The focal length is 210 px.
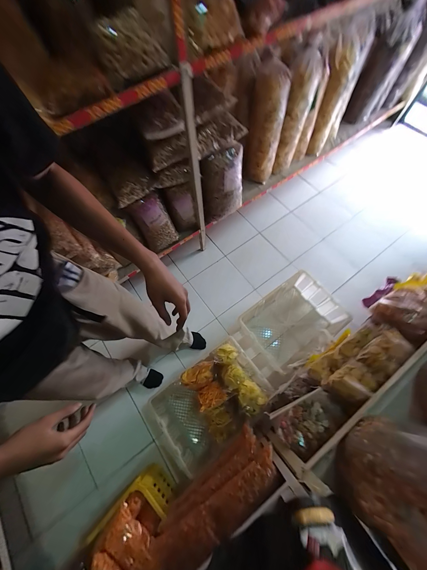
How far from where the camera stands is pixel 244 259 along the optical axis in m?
1.37

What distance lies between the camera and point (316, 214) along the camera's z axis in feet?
4.55

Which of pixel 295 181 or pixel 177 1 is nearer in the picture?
pixel 177 1

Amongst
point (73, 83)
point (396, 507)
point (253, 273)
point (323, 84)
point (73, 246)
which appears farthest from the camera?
point (253, 273)

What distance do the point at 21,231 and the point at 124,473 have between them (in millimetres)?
1157

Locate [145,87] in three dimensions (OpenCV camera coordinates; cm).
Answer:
(-17.6, -50.6, 55.0)

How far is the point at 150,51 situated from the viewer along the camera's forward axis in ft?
1.70

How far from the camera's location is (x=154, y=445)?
39.65 inches

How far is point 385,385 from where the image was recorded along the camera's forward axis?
0.57 meters

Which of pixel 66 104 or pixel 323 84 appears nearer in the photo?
pixel 66 104

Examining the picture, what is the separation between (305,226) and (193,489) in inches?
55.64

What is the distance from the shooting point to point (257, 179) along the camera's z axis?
50.18 inches

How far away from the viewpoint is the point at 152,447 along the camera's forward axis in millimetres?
1000

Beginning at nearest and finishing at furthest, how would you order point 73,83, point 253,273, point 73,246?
point 73,83 → point 73,246 → point 253,273

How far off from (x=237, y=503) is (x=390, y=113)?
1967 millimetres

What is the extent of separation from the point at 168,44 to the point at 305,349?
124.0 centimetres

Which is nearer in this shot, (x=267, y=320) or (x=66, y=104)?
(x=66, y=104)

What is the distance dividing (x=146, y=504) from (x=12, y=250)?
94.5 centimetres

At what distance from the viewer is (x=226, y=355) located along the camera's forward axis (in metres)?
0.95

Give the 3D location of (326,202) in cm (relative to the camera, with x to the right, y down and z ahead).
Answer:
(74.1, -54.1, 140.4)

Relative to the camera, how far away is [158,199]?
0.96 meters

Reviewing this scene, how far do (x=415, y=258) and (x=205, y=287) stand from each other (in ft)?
3.96

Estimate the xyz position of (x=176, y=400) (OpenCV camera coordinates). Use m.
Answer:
(-0.187, 0.578, 1.075)
